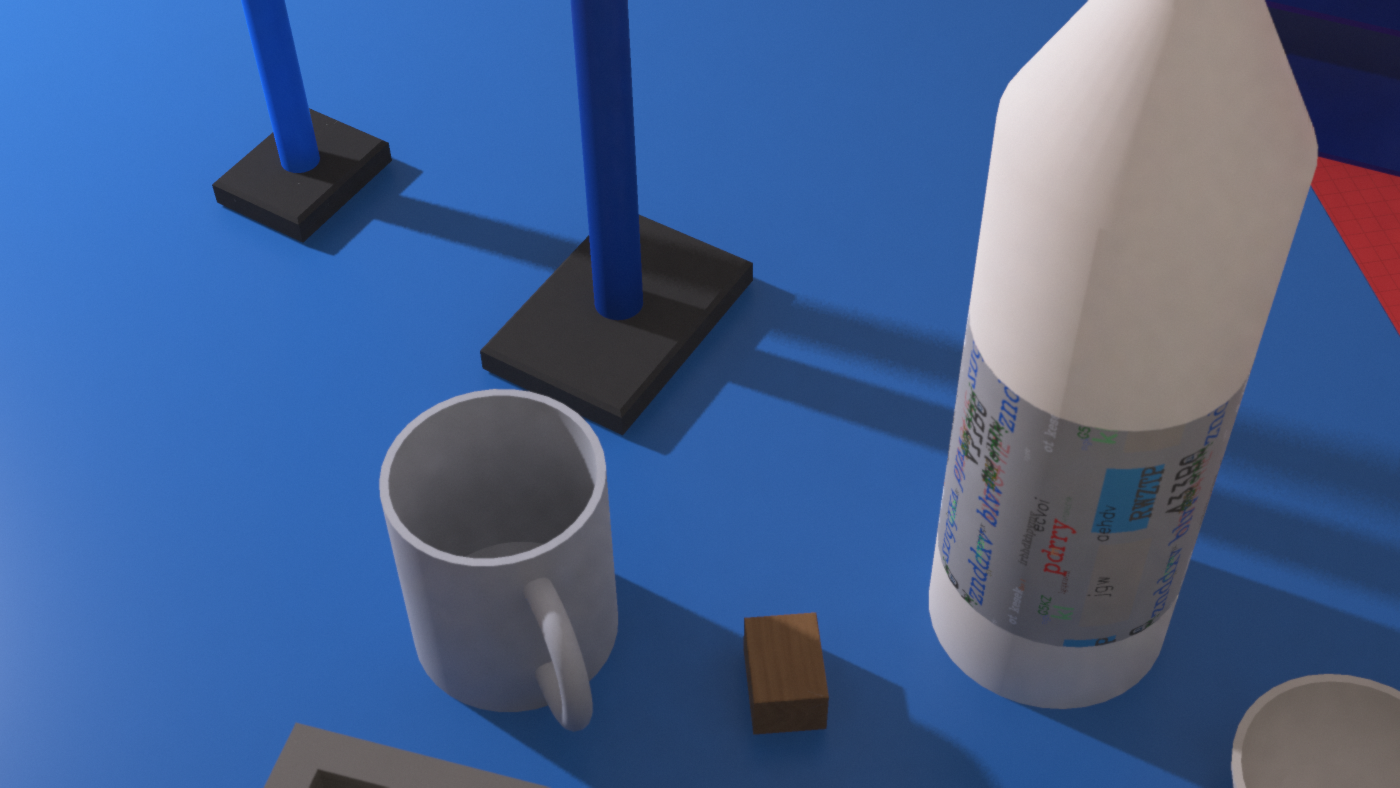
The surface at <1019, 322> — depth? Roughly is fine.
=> The camera is 529 millimetres from the surface at <1019, 322>.
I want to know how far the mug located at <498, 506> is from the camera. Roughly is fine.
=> About 684 millimetres.
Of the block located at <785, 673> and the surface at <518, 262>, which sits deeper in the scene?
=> The surface at <518, 262> is further.
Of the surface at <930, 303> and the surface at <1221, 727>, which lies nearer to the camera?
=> The surface at <1221, 727> is closer to the camera.
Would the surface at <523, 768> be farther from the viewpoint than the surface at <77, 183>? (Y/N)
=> N
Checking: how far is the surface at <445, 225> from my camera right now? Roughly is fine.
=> Its depth is about 824 millimetres.
